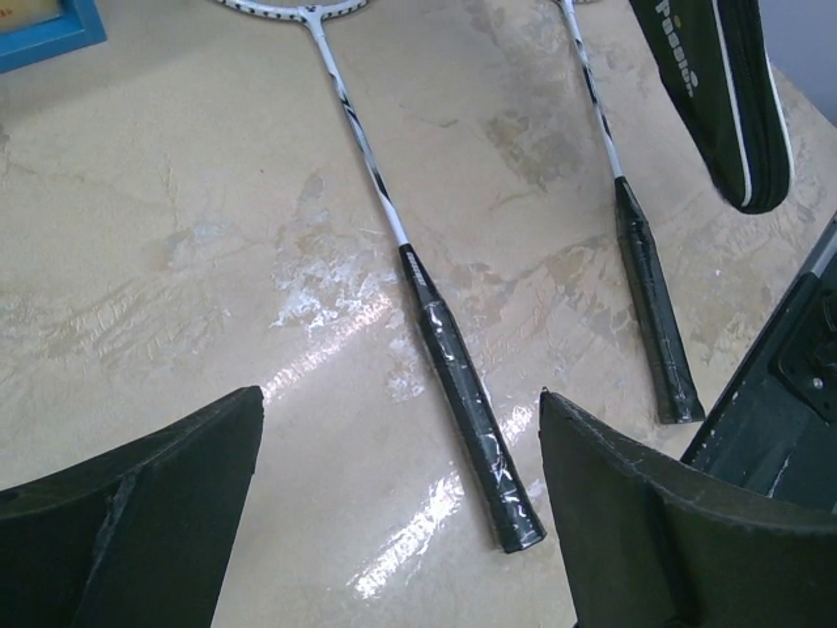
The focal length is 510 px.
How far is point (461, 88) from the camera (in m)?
0.43
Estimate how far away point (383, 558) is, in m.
0.30
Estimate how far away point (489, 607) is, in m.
0.31
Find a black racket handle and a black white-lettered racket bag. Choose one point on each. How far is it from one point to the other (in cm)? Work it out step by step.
Black racket handle: at (518, 529), depth ≈ 30.1 cm
Black white-lettered racket bag: at (708, 42), depth ≈ 29.0 cm
Offset across the image ≈ 30.3 cm
Depth offset = 30.1 - 29.0 = 1.1 cm
Straight-line distance = √(offset across the image² + depth offset²) = √(30.3² + 1.1²) = 30.3 cm
